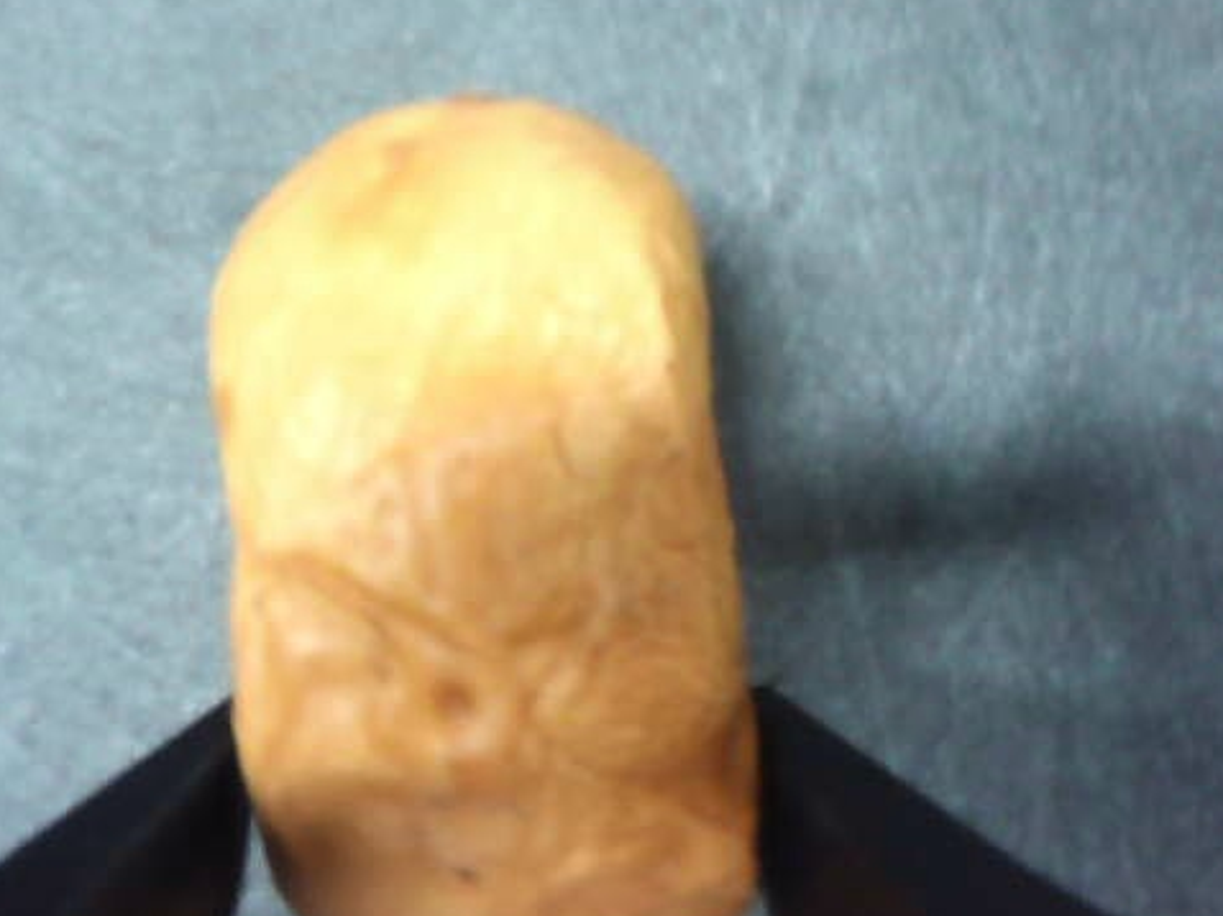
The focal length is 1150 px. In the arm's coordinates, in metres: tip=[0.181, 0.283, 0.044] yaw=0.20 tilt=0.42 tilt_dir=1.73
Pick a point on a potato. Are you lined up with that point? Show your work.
Potato: pixel (477, 538)
Going straight down, the gripper lands at: (505, 731)
Gap right in the picture ~ -0.004 m
Gap up in the picture ~ 0.021 m
Picture right, in the arm's axes = (cos(yaw), sin(yaw)) = (cos(0.20), sin(0.20)) = (0.980, 0.199)
Picture up, in the arm's axes = (-sin(yaw), cos(yaw)) = (-0.199, 0.980)
Move = gap right * picture right + gap up * picture up = -0.004 * (0.980, 0.199) + 0.021 * (-0.199, 0.980) = (-0.008, 0.020) m
New position = tip + move = (0.181, 0.283) + (-0.008, 0.020) = (0.173, 0.303) m
Length of the move = sqrt((-0.008)**2 + 0.020**2) = 0.022 m
Lined up (within 0.02 m)? 0.022 >= 0.02, so no
